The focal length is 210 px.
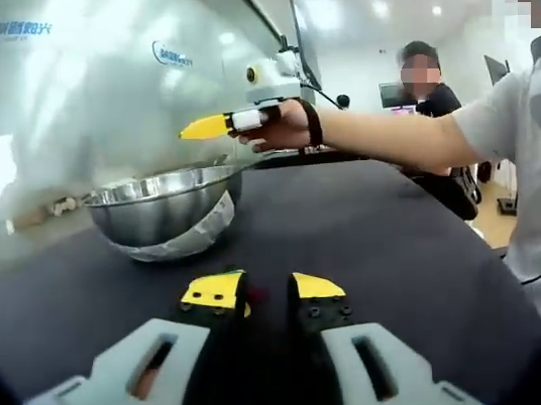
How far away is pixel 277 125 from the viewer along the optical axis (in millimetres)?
304

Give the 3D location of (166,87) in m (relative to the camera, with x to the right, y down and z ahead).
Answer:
(-0.407, -0.446, 0.671)

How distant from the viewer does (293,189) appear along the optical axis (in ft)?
1.61

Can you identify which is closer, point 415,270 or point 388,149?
point 415,270

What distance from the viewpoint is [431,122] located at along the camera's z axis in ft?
0.84

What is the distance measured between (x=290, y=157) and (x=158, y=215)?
1.20 meters

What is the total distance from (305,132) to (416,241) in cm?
22.5

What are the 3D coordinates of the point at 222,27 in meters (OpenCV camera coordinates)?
(-0.293, -1.099, 0.985)

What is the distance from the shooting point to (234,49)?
115.3cm

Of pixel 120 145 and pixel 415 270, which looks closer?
pixel 415 270

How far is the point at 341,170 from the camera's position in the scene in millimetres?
632

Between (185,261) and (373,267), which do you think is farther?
(185,261)

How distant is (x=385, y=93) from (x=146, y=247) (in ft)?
10.74

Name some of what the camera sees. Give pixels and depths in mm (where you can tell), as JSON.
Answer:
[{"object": "steel bowl", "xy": [161, 211], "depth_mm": 156}, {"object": "frosted glass wall", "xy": [83, 101]}, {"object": "black table", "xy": [395, 253], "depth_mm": 185}]

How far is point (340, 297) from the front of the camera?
8.7 centimetres

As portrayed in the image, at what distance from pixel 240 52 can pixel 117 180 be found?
4.103 feet

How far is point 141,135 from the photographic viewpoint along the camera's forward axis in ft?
1.99

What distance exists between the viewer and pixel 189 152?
0.86 meters
